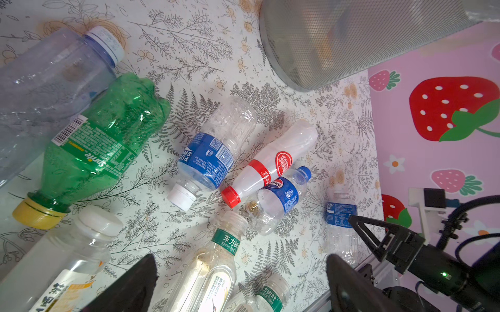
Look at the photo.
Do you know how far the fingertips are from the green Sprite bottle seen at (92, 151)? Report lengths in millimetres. 160
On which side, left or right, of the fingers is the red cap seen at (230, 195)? left
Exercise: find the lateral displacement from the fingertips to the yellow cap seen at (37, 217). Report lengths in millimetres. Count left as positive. 173
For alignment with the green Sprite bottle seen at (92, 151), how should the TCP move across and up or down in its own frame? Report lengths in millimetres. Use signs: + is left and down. (132, -27)
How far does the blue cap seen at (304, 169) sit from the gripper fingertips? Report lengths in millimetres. 280
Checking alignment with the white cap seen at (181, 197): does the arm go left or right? left
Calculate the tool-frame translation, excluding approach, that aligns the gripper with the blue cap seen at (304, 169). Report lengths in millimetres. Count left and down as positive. (-125, 75)
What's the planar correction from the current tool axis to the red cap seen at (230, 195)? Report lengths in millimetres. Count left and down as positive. (17, 72)
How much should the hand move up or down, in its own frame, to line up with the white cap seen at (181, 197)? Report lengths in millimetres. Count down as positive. 40
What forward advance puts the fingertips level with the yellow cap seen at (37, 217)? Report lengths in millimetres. 55
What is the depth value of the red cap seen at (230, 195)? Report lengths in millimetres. 266
